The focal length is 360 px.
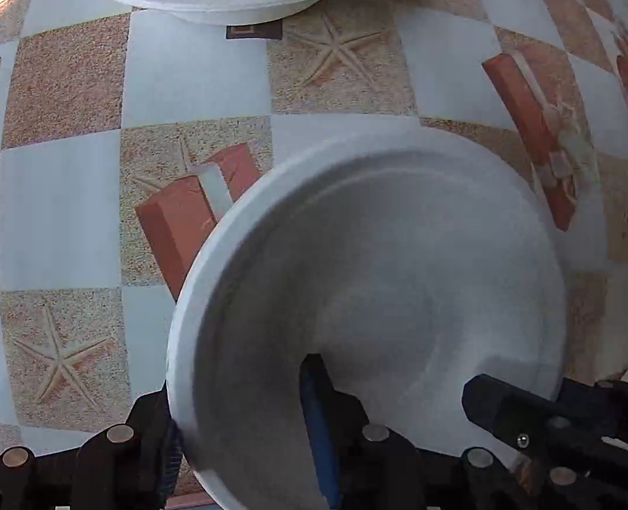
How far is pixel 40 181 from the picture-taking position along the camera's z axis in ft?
0.46

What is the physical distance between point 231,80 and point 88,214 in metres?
0.10

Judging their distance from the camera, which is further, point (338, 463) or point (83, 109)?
point (83, 109)

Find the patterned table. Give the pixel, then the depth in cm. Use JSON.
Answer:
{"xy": [193, 70], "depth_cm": 15.4}

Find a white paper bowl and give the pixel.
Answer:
(404, 285)

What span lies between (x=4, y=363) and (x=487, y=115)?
297 mm

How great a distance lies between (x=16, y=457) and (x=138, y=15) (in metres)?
0.21

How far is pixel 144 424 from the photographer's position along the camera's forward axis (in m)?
0.08

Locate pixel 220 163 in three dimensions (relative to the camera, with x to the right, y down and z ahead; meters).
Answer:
(-0.041, -0.041, 0.154)

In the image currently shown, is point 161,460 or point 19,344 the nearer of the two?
point 161,460

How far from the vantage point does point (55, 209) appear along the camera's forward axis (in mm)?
143

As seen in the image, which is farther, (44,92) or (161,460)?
(44,92)

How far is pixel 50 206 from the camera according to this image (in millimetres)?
142

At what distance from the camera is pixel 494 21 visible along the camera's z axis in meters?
0.18

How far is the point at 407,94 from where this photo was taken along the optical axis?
6.65 inches

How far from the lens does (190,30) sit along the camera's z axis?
154mm

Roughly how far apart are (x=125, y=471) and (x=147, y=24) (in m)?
0.20

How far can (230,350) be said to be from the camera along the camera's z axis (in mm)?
106

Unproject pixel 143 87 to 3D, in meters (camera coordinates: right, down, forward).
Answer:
(-0.081, -0.085, 0.150)
